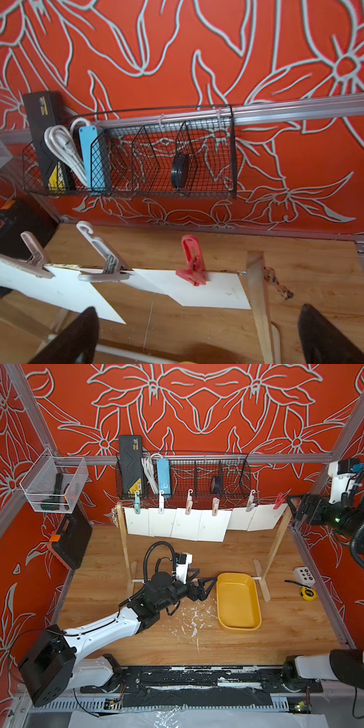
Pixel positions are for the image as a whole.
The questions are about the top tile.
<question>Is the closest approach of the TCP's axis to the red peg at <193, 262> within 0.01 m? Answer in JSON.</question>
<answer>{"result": false}</answer>
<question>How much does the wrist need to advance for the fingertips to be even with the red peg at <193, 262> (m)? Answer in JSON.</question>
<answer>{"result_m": 0.068}</answer>
